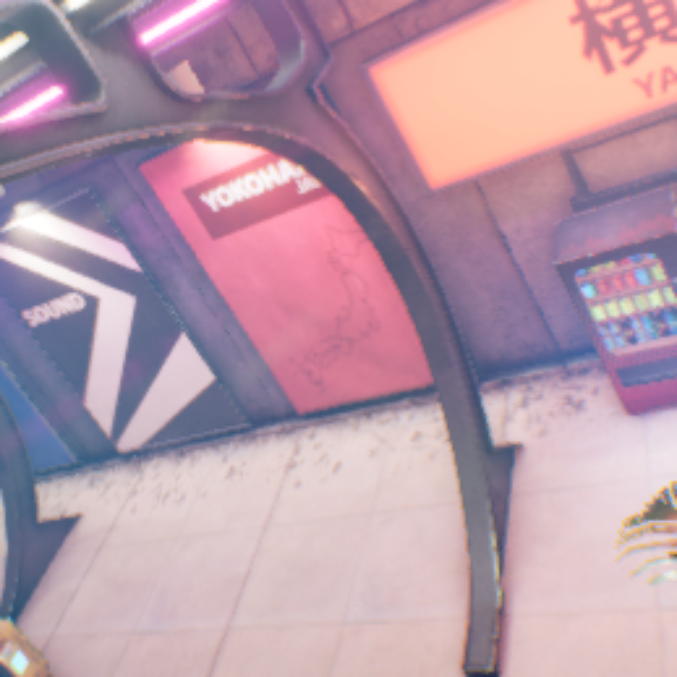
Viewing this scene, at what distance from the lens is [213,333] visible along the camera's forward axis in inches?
471

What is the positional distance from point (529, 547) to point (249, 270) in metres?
4.62

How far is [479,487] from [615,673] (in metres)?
2.01

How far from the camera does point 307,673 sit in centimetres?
889

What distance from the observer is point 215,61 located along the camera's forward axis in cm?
933

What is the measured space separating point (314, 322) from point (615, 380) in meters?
3.62

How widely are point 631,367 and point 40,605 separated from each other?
847 centimetres

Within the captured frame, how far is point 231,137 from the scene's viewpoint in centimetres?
655

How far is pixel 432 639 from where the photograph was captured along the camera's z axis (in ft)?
28.2

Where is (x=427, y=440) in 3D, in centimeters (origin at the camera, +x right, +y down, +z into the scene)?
(101, 123, 1101)

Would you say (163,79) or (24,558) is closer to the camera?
(163,79)

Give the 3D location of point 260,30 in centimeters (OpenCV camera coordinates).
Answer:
(-89, -342, 901)

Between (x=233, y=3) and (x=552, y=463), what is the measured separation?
5.90 m

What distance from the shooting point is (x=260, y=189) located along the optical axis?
1014 cm

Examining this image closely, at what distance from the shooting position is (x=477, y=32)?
838 centimetres

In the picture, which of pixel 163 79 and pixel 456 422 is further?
pixel 456 422

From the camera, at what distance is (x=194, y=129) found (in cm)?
581

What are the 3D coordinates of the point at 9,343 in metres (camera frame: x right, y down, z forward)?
(-5.46, 0.08, 13.13)

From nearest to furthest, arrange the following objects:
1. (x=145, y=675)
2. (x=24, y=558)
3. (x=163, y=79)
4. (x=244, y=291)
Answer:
1. (x=163, y=79)
2. (x=145, y=675)
3. (x=244, y=291)
4. (x=24, y=558)

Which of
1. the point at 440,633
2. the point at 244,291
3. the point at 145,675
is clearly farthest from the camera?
the point at 244,291

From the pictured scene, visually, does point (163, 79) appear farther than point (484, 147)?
No

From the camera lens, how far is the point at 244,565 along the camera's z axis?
1062 cm

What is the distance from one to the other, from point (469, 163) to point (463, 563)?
4159mm
